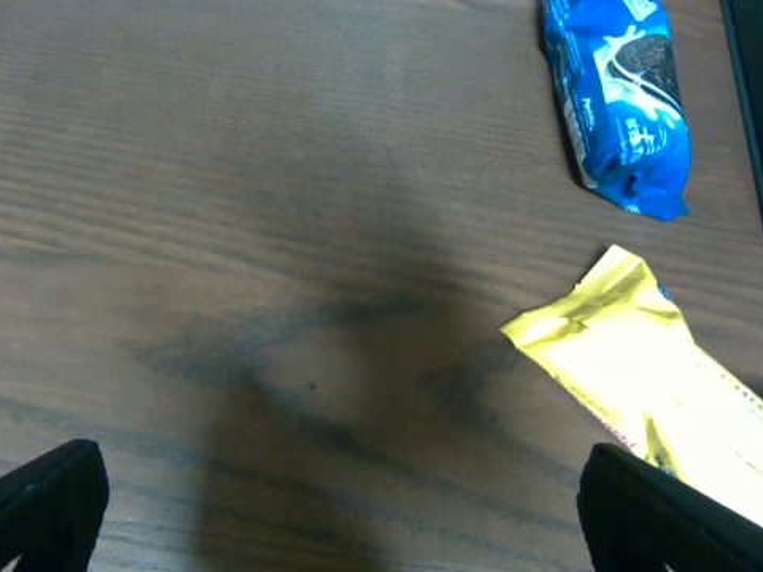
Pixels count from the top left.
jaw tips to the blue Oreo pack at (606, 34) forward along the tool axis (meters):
0.193
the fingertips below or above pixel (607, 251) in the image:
below
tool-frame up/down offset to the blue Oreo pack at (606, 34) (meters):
up: 0.073
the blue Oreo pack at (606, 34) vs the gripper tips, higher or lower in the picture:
higher
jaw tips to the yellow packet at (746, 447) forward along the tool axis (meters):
0.056
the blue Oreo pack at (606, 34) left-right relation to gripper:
right
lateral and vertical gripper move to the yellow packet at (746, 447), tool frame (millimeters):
right: 134, down: 48
